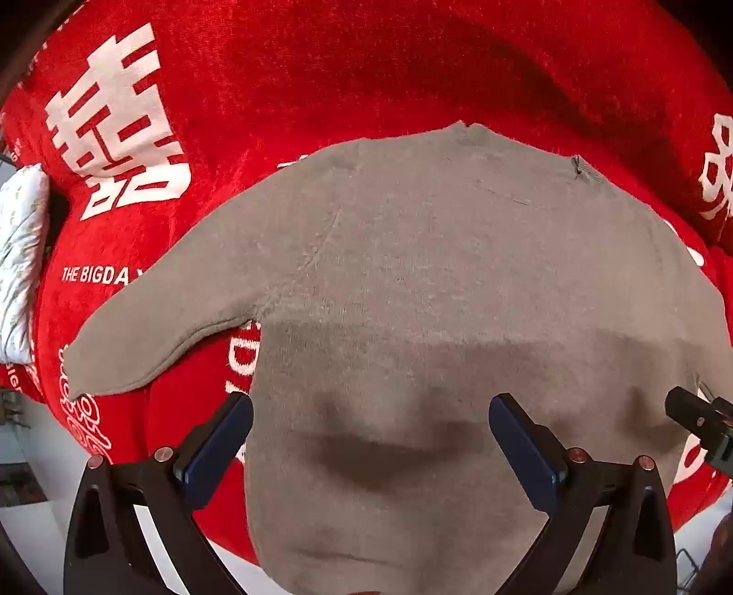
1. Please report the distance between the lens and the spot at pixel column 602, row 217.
It's about 0.189 metres away.
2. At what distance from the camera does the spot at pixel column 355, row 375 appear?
Roughly 0.175 metres.
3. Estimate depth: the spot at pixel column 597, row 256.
Roughly 0.181 metres.
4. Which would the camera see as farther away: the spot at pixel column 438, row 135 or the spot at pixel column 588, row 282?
The spot at pixel column 438, row 135 is more distant.
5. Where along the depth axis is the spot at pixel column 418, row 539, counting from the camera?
About 0.141 metres from the camera.
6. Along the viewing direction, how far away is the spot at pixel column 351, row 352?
0.179 metres from the camera.
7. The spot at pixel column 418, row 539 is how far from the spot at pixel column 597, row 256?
Somewhere around 0.258 metres.
